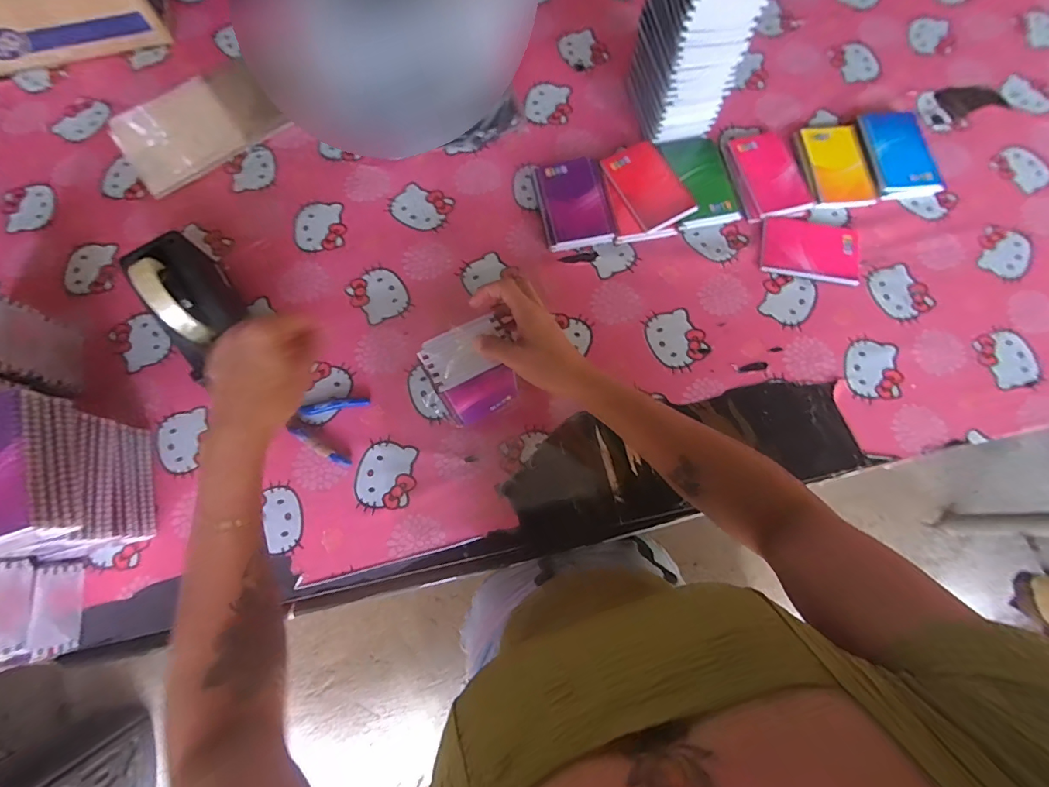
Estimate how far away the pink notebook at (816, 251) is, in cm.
63.4
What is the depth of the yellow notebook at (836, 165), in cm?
67.0
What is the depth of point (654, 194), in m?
0.639
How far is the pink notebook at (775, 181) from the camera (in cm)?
66.4
